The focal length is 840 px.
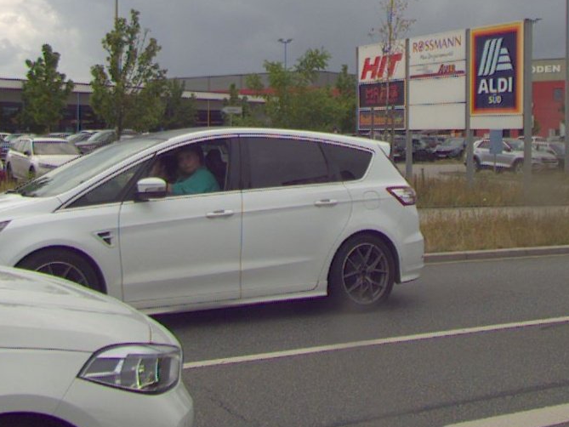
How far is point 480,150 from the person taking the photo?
3624cm

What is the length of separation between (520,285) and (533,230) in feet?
14.4

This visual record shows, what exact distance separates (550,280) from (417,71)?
1724 cm

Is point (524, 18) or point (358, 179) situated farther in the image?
point (524, 18)

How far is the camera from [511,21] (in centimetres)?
2220

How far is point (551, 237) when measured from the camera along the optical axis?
13090mm

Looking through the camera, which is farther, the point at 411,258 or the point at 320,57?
the point at 320,57

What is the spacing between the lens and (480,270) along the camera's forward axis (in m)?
10.0

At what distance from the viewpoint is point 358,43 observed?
28.3m

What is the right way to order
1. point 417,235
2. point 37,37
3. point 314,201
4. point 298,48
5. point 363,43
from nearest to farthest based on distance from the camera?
point 314,201 → point 417,235 → point 298,48 → point 363,43 → point 37,37

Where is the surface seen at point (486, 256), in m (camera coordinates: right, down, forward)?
(2.72, 0.53, 11.43)

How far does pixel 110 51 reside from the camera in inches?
895

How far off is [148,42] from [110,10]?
1.40m

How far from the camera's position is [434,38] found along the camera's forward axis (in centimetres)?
2504

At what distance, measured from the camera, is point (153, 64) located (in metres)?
23.4

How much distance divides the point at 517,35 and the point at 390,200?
51.9 ft

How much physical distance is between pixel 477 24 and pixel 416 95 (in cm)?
325

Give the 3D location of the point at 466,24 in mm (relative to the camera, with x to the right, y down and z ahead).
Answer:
(5199, -5183, 23672)

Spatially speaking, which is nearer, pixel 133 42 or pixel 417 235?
pixel 417 235

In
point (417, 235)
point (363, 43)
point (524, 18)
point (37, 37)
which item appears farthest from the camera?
point (37, 37)

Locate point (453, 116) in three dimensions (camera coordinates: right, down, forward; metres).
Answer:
(4.93, -2.75, 24.46)

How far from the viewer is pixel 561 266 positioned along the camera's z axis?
10.4 meters

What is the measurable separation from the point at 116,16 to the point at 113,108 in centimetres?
250
